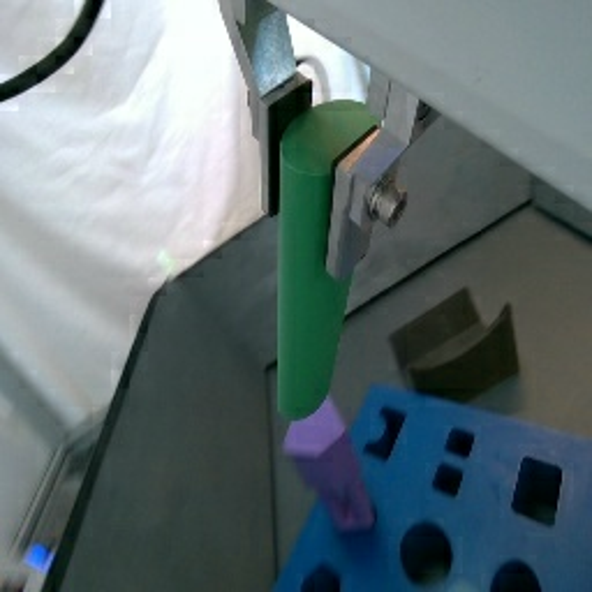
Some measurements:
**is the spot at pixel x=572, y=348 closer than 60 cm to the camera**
Yes.

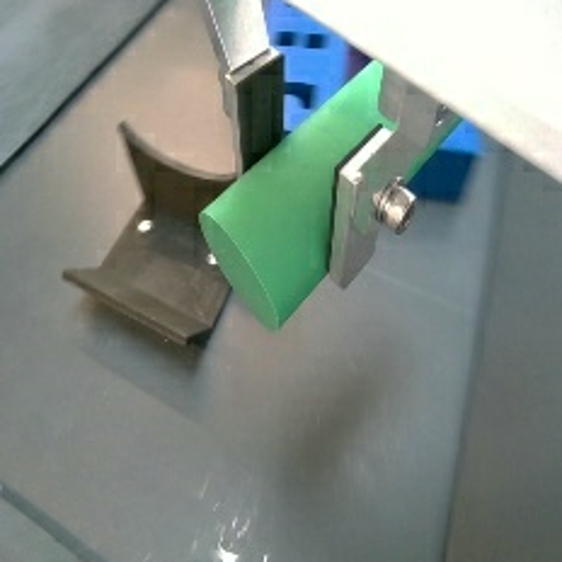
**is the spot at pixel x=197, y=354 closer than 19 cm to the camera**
No.

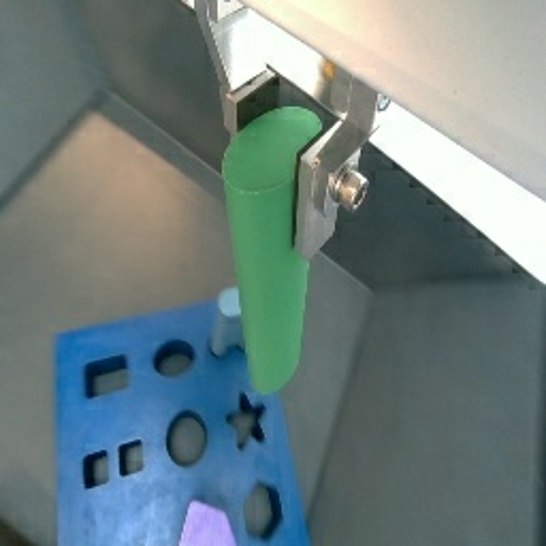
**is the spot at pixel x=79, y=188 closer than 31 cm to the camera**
No.

